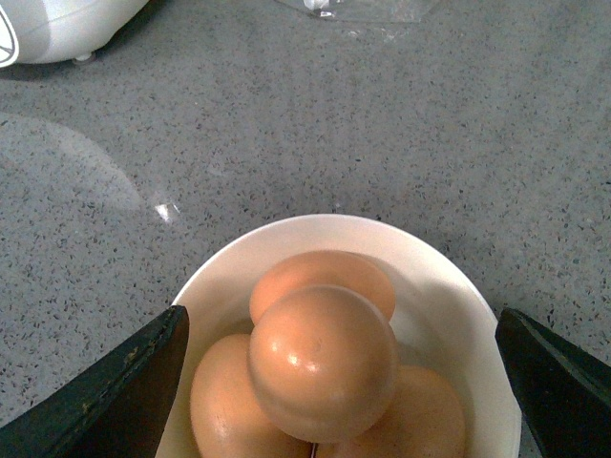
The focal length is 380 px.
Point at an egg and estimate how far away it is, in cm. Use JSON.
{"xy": [323, 360], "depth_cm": 8.9}
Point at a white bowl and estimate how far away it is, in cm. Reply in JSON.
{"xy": [444, 323], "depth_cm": 14.0}
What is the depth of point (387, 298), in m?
0.143
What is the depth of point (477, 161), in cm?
22.2
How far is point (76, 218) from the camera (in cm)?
22.0
